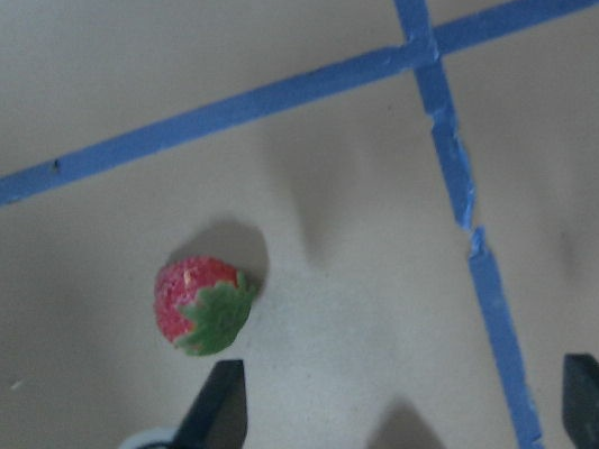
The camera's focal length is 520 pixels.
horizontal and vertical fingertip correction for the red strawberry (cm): 6.2 left and 2.1 up
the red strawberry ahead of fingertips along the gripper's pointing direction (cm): 0.6
